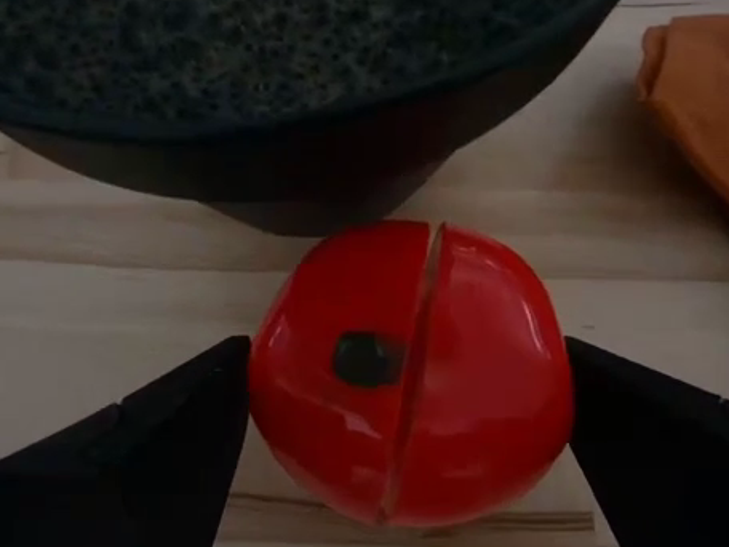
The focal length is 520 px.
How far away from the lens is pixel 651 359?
138 mm

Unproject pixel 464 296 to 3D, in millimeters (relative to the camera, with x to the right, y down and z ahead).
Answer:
(17, 4, 89)

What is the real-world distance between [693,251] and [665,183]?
2.1 centimetres

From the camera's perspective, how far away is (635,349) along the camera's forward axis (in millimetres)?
139

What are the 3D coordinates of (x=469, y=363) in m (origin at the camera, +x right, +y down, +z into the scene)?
(0.017, 0.015, 0.086)

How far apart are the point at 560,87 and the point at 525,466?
11.7 centimetres

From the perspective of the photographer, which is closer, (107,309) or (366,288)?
(366,288)

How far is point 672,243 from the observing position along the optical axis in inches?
5.71

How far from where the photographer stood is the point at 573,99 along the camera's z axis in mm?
155

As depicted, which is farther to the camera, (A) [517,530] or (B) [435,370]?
(A) [517,530]

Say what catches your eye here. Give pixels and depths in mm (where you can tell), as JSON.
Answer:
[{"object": "plant pot", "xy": [240, 93]}, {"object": "red toy tomato", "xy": [411, 375], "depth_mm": 86}]

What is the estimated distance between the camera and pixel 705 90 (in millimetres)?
123

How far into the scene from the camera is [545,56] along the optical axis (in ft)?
0.16

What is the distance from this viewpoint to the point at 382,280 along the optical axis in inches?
3.62

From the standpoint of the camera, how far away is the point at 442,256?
0.305 ft

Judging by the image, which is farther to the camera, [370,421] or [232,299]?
[232,299]

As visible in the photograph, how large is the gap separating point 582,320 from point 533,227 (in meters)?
0.03

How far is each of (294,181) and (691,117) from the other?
107 mm
